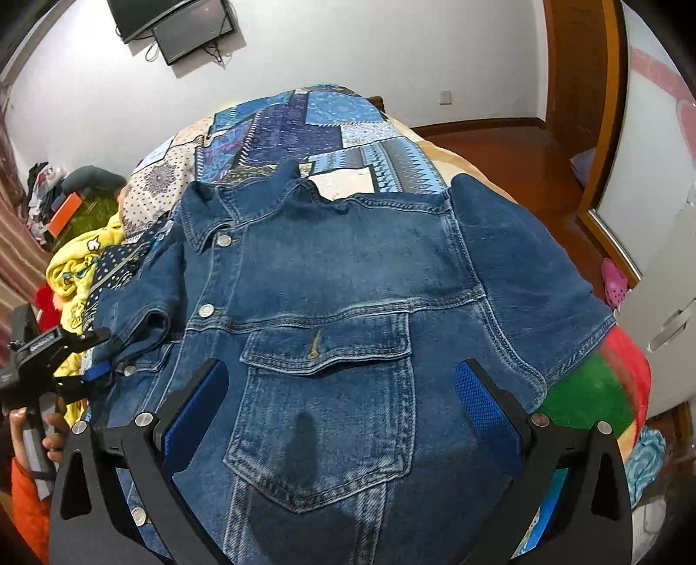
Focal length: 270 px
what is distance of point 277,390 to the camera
about 17.9cm

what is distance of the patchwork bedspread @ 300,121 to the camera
about 55.2cm

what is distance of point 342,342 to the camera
about 19.5cm

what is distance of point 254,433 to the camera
about 14.9cm

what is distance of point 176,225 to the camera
about 32.6cm

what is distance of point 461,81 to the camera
about 116.7cm

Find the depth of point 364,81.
about 117.0cm

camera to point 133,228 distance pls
about 53.7cm

